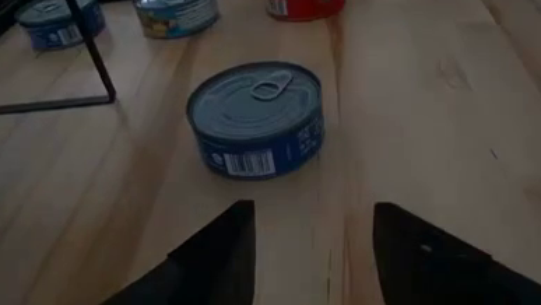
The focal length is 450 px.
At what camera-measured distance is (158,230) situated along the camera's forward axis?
25.1cm

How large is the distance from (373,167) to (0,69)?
385 millimetres

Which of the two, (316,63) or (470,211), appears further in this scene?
(316,63)

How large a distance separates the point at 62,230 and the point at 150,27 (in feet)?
0.80

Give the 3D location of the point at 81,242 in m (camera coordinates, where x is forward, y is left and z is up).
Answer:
(0.252, 0.104, -0.050)

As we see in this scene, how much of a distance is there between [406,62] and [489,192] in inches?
5.64

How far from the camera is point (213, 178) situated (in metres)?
0.28

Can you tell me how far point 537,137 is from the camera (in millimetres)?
259

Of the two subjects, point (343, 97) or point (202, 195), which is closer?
point (202, 195)

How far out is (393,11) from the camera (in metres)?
0.41

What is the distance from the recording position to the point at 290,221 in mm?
240

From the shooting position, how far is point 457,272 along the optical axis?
2.77 inches

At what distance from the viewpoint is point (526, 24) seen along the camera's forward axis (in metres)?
0.36

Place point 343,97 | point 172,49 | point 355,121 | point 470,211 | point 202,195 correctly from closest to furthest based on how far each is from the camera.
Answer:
point 470,211 < point 202,195 < point 355,121 < point 343,97 < point 172,49

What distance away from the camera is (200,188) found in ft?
0.89

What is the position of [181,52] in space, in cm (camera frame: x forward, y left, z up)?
(41.6, 8.2, 9.2)

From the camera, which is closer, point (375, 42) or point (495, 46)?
point (495, 46)

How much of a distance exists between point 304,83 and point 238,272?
21.2 cm

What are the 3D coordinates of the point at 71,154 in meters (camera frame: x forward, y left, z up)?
(0.320, 0.139, -0.001)

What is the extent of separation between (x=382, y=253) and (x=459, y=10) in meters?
0.37

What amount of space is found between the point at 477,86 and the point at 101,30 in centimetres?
37.8

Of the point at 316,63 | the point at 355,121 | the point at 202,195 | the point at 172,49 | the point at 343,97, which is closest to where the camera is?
the point at 202,195

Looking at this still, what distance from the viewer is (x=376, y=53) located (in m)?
0.36
